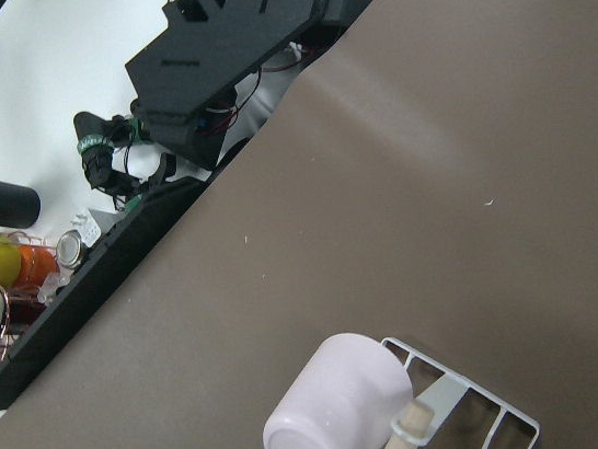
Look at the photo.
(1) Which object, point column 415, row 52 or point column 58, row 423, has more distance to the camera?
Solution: Point column 58, row 423
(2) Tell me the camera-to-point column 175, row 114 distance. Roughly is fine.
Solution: About 21 inches
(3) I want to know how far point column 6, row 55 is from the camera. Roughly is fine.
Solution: About 36 inches
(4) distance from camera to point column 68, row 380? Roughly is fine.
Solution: About 23 inches
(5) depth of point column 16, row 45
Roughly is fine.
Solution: About 36 inches
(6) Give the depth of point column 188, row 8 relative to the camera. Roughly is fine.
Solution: About 22 inches
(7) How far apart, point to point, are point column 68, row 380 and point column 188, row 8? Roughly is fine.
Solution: About 17 inches
